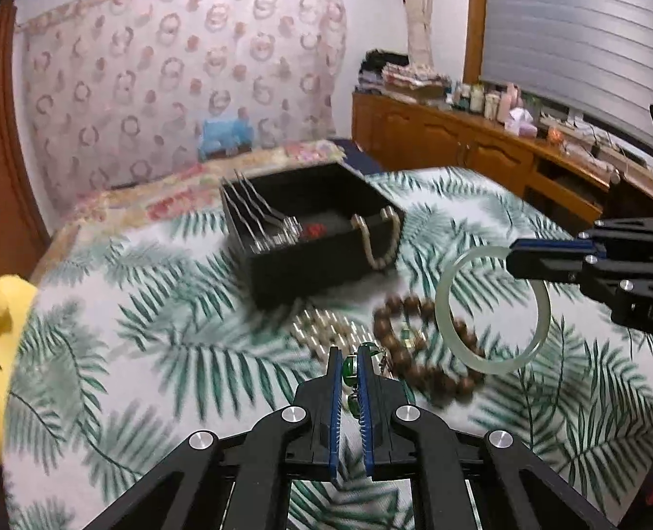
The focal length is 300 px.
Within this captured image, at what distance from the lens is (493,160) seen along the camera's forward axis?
118.2cm

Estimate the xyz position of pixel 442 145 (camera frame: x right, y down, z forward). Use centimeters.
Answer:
(61.8, -66.4, 145.5)

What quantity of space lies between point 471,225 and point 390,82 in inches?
69.56

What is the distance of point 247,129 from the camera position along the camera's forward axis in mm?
1864

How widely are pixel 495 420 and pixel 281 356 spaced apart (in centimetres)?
14.9

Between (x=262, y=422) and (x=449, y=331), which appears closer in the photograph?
(x=262, y=422)

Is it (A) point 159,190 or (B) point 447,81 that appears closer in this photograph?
(A) point 159,190

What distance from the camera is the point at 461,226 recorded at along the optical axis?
1.049 ft

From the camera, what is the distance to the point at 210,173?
122.8 centimetres

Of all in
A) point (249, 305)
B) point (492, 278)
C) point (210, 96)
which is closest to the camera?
point (249, 305)

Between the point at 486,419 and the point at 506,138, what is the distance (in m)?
1.341

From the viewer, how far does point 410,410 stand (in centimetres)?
7.6

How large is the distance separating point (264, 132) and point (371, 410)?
2.170 meters

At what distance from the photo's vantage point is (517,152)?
1.056 meters

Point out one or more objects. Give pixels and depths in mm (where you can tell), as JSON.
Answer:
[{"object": "black box", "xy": [321, 252], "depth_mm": 212}, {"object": "palm-leaf cloth", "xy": [156, 330], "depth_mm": 207}, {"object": "bangle", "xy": [496, 364]}, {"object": "wooden sideboard", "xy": [496, 155], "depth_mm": 1159}, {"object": "green-stone chain bracelet", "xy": [349, 370]}]

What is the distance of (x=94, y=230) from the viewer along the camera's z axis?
88.3cm

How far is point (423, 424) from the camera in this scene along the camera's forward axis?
0.229ft

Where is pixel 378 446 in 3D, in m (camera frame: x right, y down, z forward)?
(0.013, 0.048, 0.067)
